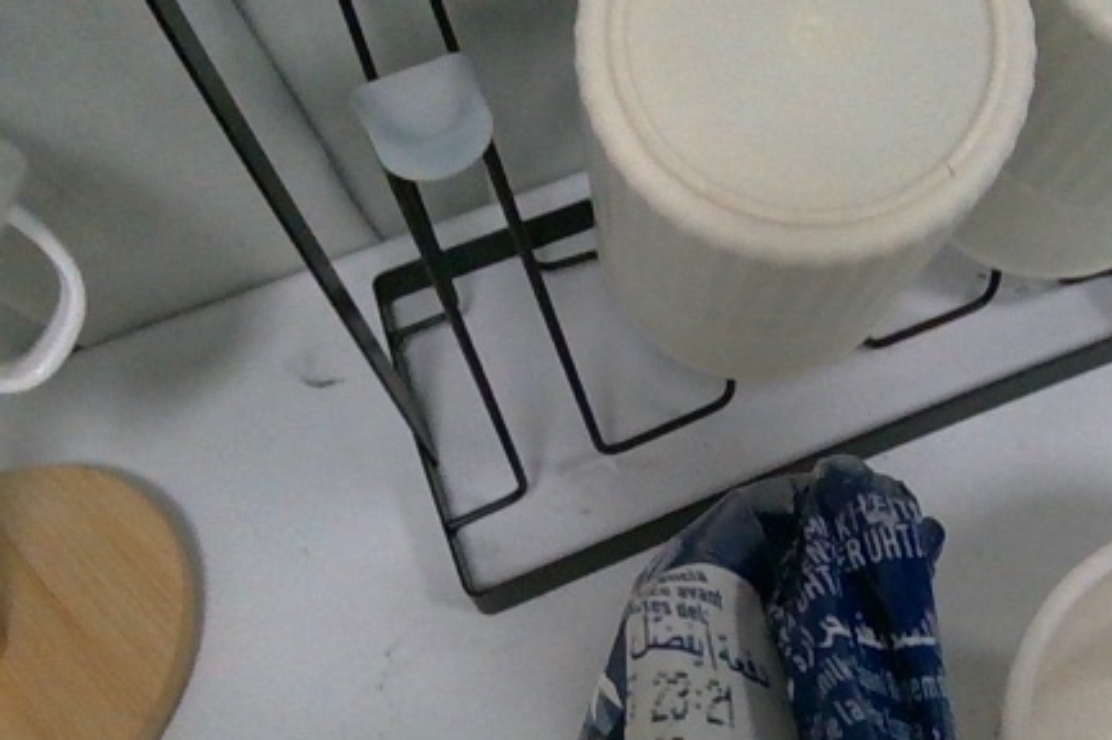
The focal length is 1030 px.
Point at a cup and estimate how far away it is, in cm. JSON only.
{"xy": [807, 29], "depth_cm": 16.2}
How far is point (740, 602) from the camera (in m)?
0.075
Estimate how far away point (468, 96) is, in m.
0.163
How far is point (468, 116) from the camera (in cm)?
16.1
